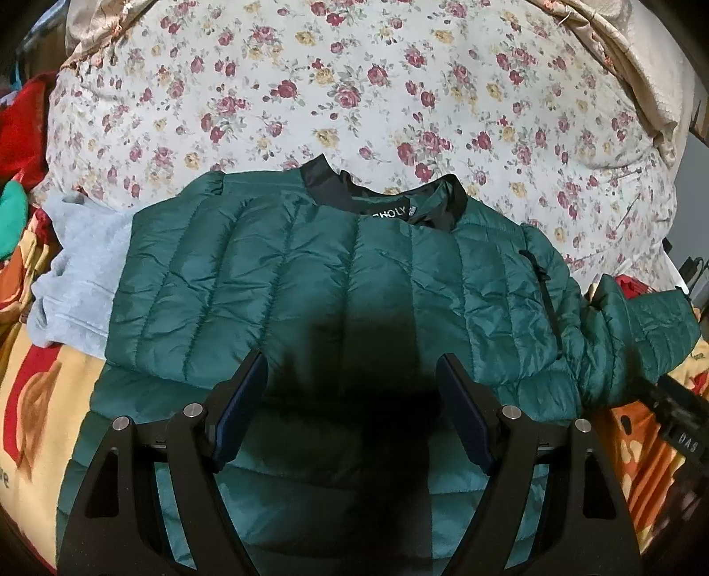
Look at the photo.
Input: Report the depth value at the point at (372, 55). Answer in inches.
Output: 9.5 inches
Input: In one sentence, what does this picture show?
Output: The picture shows black gripper fingers in front of a dark green padded jacket, with patterned fabrics around it.
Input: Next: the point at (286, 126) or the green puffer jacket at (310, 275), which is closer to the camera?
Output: the green puffer jacket at (310, 275)
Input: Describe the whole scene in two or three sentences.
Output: A dark green quilted jacket lies folded over itself in the middle, with one sleeve stretched out to the right and a light grey piece of fabric to its left. Behind it is a white fabric with a pattern of pink and yellow flowers, and colorful orange, red and yellow fabrics show at the sides. Black gripper fingers reach in from the bottom of the view.
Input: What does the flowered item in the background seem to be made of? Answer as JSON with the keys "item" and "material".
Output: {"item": "flowered item in the background", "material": "fabric"}
